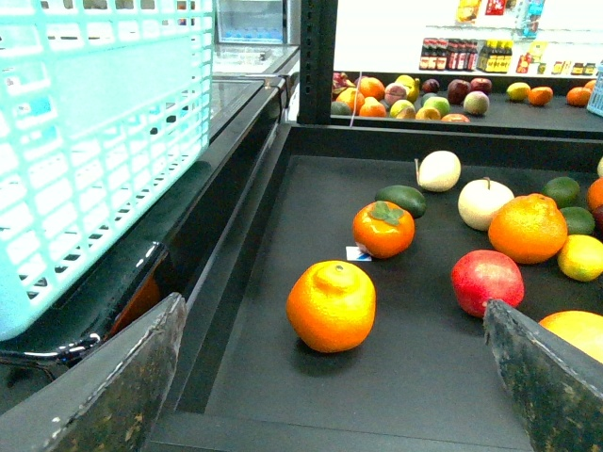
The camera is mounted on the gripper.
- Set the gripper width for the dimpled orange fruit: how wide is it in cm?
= 9.5
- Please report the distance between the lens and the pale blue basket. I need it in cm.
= 23.5
